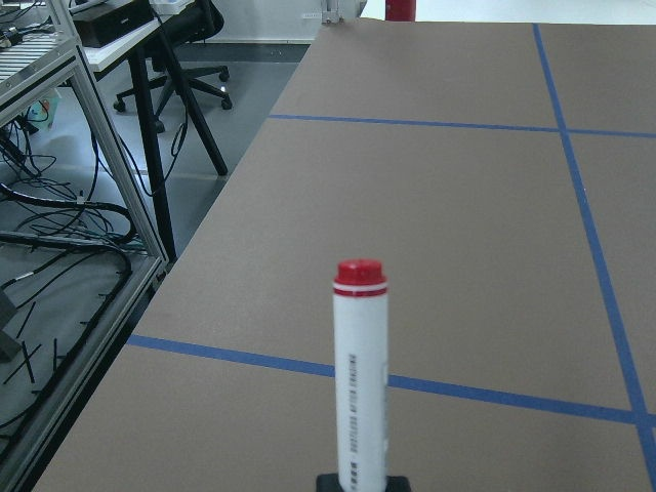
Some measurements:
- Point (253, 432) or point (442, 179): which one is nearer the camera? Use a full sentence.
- Looking at point (253, 432) and point (442, 179), the camera sits closer to point (253, 432).
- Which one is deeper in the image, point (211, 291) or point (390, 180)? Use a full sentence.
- Checking point (390, 180) against point (211, 291), the farther from the camera turns out to be point (390, 180).
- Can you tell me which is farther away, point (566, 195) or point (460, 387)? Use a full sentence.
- For point (566, 195) versus point (460, 387), the deeper object is point (566, 195).
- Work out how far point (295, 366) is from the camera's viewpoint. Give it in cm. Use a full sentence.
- The z-distance from the camera to point (295, 366) is 39.0 centimetres.
